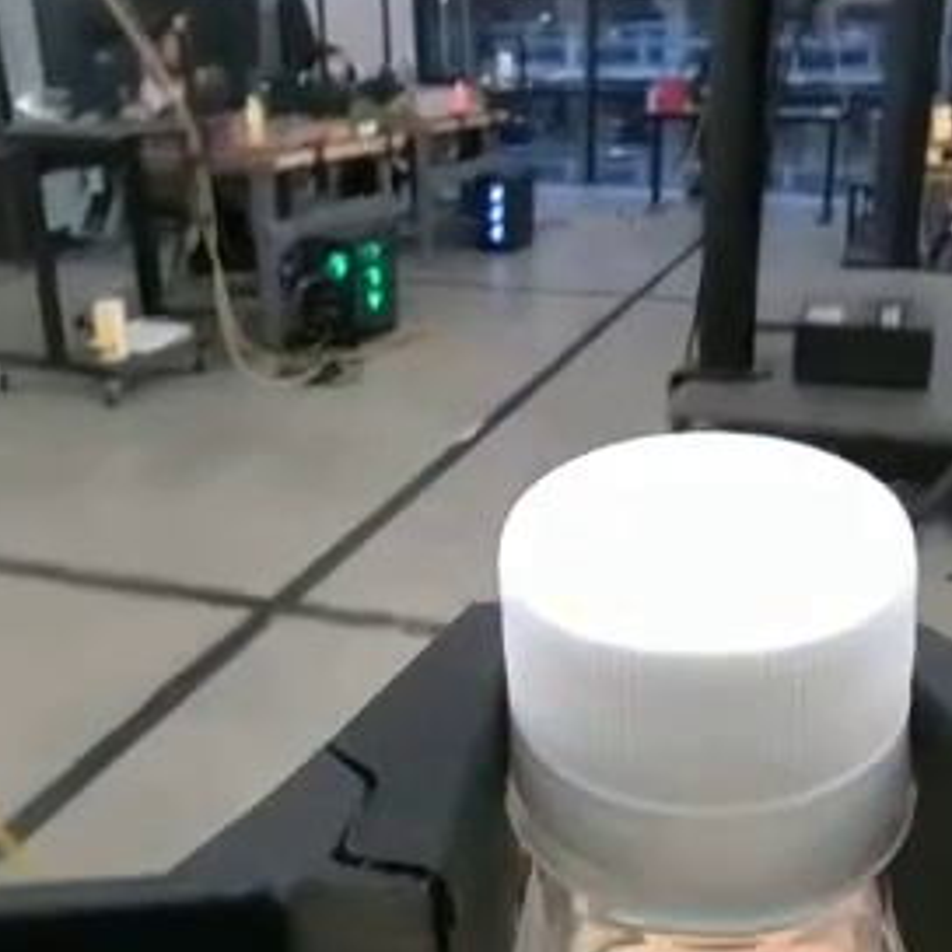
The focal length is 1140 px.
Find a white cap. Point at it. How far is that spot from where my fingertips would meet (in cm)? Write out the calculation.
Where the fingertips would meet: at (702, 651), depth ≈ 11.0 cm
White cap: at (708, 547), depth ≈ 8.5 cm
Forward = object depth - fingertip depth = 8.5 - 11.0 = -2.5 cm
Right of the fingertips ≈ -0.2 cm
Down from the fingertips ≈ -1.2 cm
Distance = sqrt(forward^2 + right^2 + down^2) = sqrt((-2.5)^2 + (-0.2)^2 + (-1.2)^2) = 2.8 cm
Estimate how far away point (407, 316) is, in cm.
502.1
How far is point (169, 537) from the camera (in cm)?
290.8
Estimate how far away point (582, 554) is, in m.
0.09
